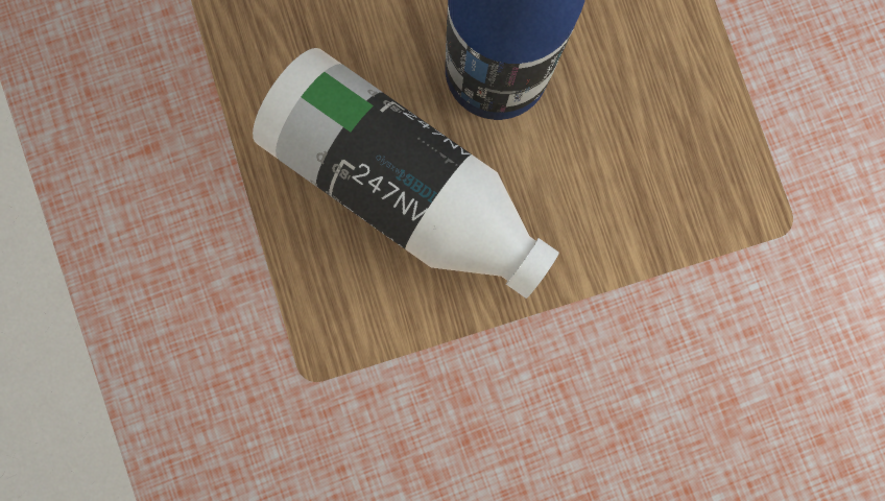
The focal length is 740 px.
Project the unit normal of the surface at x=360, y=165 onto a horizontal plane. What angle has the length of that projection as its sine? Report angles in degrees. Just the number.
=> 22
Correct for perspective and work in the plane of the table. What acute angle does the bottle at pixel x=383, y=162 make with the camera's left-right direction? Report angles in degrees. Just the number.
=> 35
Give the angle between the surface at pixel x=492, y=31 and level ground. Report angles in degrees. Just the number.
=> 60
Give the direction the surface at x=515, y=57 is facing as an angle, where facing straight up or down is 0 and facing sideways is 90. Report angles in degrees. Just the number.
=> 90
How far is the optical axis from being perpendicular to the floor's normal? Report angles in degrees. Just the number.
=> 84
